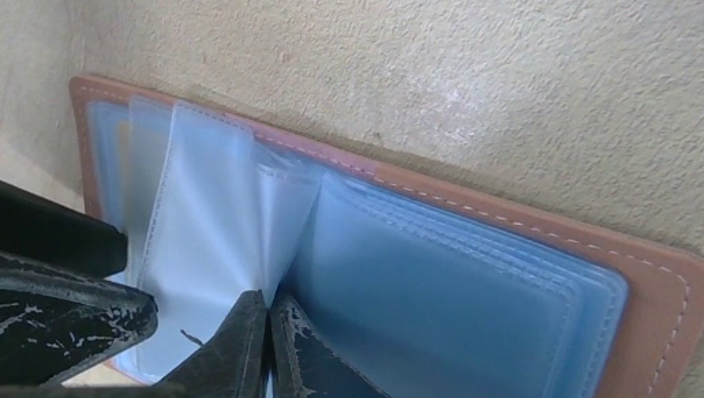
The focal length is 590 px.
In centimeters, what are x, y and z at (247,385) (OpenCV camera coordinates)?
(-1.5, 2.7, 8.3)

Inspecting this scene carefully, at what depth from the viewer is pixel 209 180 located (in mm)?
142

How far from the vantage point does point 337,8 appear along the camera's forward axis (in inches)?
4.54

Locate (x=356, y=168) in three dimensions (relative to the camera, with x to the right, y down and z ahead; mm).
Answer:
(1, -6, 123)

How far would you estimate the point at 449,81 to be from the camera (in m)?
0.109

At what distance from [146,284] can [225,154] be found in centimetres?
5.3

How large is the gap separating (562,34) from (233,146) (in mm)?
72

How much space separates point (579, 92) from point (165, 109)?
0.314 feet

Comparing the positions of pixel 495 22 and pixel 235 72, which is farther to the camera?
pixel 235 72

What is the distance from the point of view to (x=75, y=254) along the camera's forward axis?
0.522 feet

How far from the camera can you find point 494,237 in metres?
0.111

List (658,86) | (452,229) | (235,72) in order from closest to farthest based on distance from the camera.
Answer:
(658,86) → (452,229) → (235,72)

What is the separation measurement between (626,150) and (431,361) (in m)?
0.055

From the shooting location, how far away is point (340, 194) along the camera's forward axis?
12.5cm

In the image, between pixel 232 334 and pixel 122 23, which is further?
pixel 122 23

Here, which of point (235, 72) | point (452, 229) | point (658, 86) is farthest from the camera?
point (235, 72)

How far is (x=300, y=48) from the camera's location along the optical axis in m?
0.123

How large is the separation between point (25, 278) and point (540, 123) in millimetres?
107

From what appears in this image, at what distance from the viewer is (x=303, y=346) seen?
10.1 cm

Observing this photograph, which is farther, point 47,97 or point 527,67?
point 47,97

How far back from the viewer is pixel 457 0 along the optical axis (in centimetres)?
10.3

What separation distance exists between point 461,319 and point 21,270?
0.092 meters

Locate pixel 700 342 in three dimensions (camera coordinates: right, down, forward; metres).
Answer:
(0.056, 0.023, 0.103)
